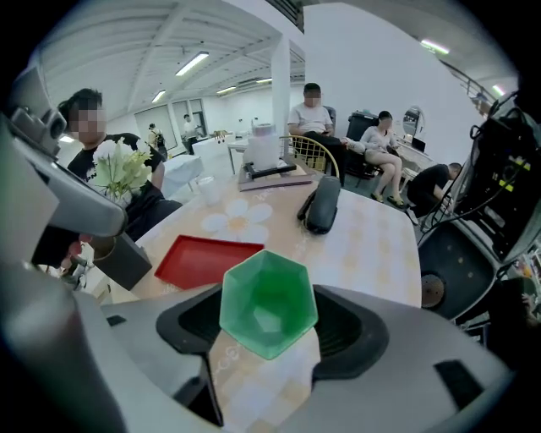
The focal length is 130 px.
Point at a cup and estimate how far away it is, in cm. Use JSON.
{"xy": [209, 189], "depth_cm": 31.5}
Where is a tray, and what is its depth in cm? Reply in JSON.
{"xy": [194, 262], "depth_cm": 21.4}
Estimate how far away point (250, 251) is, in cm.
22.7
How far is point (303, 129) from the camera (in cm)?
129.2
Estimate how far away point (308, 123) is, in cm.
125.8
